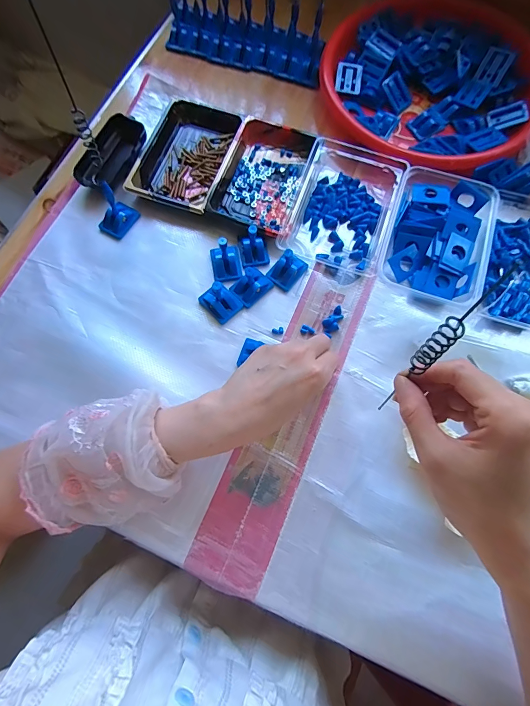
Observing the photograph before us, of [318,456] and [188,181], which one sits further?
[188,181]

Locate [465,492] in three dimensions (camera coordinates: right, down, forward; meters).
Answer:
(0.122, 0.085, 0.216)

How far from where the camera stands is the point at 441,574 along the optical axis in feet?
1.09

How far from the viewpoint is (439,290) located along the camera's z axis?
0.41m

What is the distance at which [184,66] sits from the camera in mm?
543

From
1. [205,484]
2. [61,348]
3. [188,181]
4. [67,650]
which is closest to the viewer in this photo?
[67,650]

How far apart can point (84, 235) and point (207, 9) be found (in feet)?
1.32

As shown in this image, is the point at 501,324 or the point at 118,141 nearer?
the point at 501,324

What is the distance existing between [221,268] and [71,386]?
0.21m

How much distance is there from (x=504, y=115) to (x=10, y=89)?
1.16m

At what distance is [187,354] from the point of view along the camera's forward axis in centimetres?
40.6

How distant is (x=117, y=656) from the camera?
0.893 feet

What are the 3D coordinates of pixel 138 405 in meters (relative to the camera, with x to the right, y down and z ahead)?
(-0.103, 0.043, 0.291)

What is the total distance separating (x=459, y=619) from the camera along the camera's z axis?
320 millimetres

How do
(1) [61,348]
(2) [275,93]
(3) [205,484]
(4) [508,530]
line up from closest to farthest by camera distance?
(4) [508,530]
(3) [205,484]
(1) [61,348]
(2) [275,93]

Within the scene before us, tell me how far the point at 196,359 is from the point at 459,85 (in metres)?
0.52

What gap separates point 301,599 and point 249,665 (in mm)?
78

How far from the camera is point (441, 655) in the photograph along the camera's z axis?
31.5 centimetres

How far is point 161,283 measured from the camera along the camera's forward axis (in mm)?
428

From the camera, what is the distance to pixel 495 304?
412mm

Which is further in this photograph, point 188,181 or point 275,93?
point 275,93

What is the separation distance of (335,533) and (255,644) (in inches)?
5.67

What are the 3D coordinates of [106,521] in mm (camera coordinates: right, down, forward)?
(-131, 139, 293)
